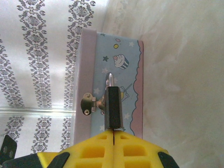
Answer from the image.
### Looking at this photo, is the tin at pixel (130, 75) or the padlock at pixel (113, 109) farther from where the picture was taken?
The more distant is the tin.

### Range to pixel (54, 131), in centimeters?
It's about 73.2 centimeters away.

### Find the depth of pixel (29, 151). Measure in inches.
25.3 inches, roughly.

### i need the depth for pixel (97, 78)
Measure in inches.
Somewhere near 5.8 inches.

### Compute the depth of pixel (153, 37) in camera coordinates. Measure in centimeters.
That's 15.0 centimeters.

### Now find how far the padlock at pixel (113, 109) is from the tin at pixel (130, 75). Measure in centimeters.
About 7.7 centimeters.

